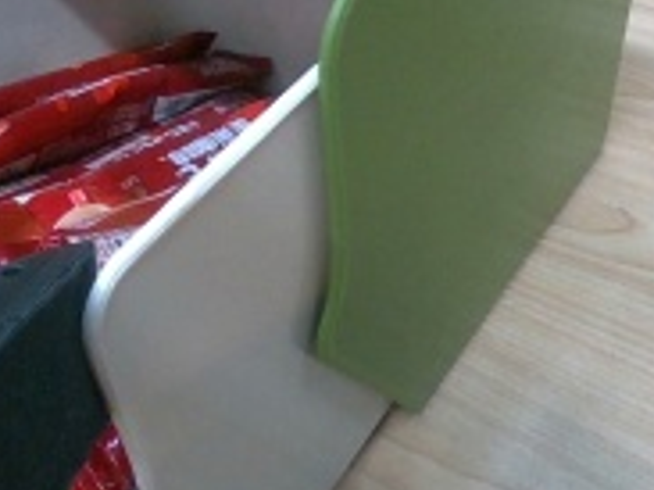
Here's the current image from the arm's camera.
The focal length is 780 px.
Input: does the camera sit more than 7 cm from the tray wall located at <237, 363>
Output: Yes
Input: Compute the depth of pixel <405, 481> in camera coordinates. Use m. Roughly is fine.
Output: 0.19
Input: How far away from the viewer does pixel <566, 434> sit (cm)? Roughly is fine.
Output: 19
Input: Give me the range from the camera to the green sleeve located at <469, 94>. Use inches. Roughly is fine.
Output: 6
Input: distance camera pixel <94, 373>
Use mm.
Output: 88
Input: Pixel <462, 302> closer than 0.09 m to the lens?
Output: No
